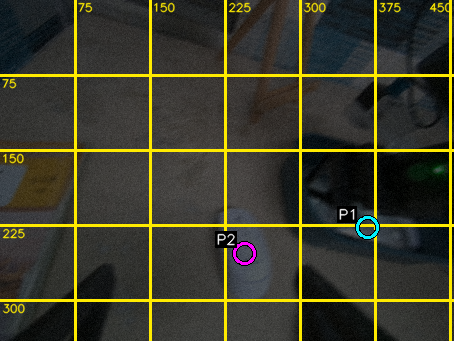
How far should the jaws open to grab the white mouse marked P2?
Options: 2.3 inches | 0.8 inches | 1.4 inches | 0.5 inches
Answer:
2.3 inches
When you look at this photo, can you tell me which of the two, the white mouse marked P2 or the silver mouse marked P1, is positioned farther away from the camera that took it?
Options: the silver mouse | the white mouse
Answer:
the silver mouse
